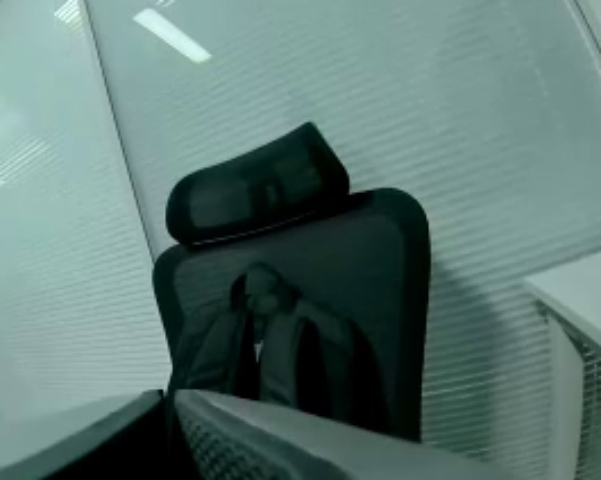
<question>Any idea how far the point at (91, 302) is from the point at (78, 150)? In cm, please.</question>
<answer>51.0 cm.</answer>
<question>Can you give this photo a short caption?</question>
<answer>Backpack on a black office chair</answer>
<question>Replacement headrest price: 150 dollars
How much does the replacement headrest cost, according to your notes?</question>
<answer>The replacement headrest costs 150 dollars.</answer>
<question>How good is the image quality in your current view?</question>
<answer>The image is somewhat soft and low in detail, with a greenish tint and very dark shadows on the black objects.</answer>
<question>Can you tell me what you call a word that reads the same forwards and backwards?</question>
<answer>A palindrome</answer>
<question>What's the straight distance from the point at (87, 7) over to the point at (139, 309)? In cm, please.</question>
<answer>102.5 cm.</answer>
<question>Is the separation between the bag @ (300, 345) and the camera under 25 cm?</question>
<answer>No.</answer>
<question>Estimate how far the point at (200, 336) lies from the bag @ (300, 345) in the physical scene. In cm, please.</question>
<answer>18.0 cm.</answer>
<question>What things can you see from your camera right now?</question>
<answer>I can see an office chair with a headrest, a dark backpack on it, a glass partition with blinds, part of a white desk, and gripper parts at the bottom edge.</answer>
